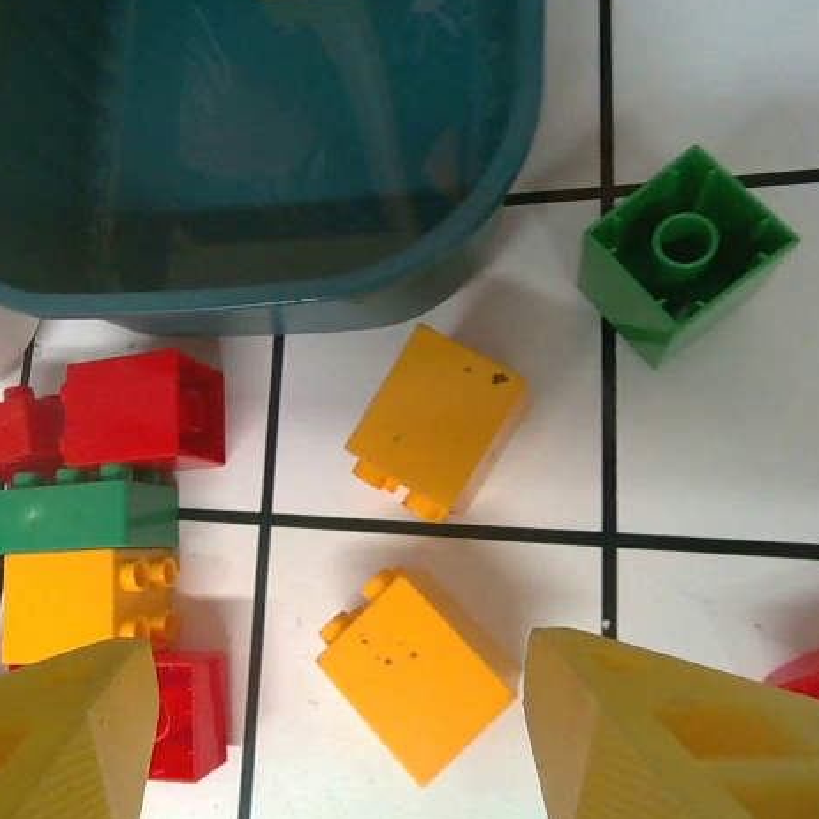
offset from gripper axis to the dark teal tray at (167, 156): 0.057 m left and 0.044 m up
the dark teal tray distance along gripper axis: 0.192 m
the orange block at (418, 669) left-right relation to gripper: right
the green brick at (112, 506) offset left or right of the gripper: 0.062 m left
